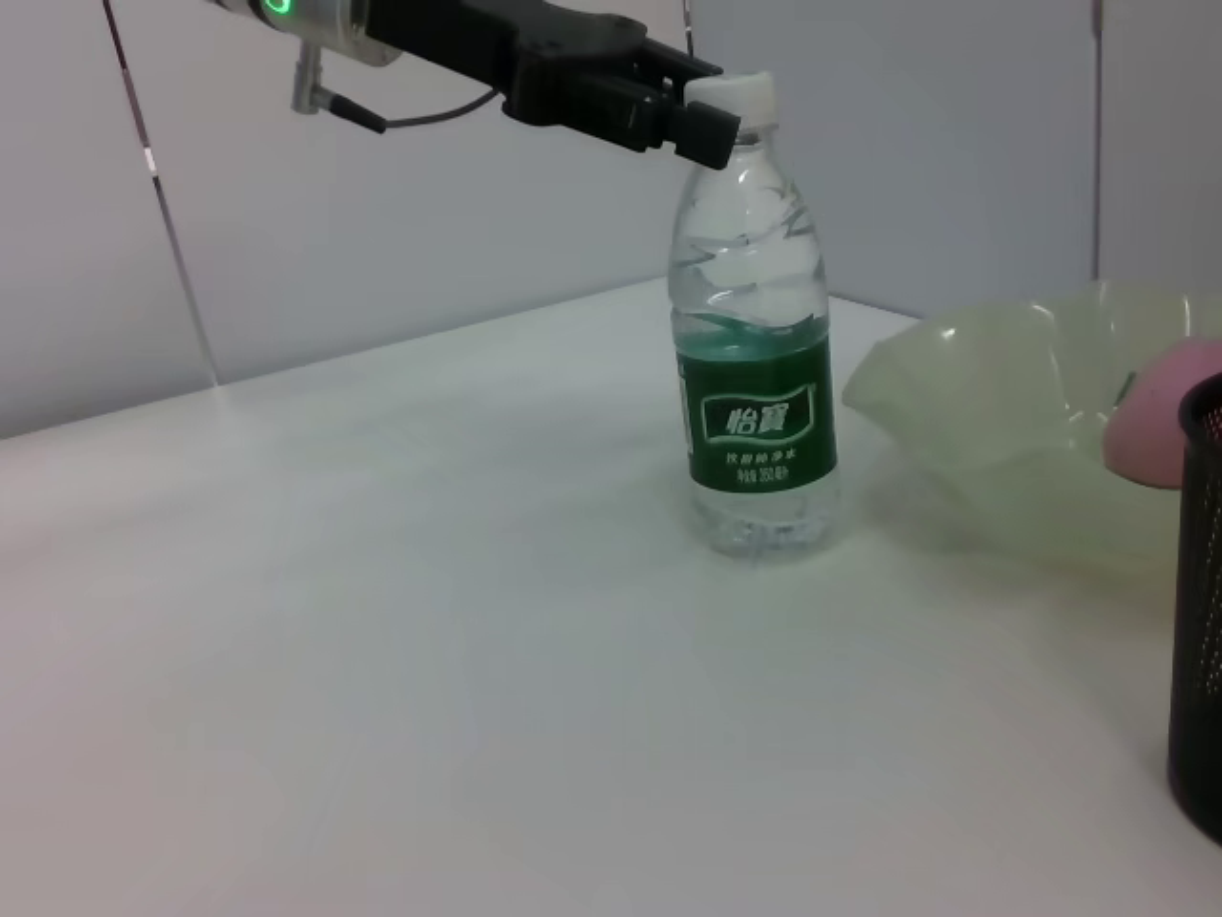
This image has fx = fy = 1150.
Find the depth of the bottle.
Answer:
About 415 millimetres
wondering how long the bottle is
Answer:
About 174 millimetres
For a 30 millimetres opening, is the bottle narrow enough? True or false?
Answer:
False
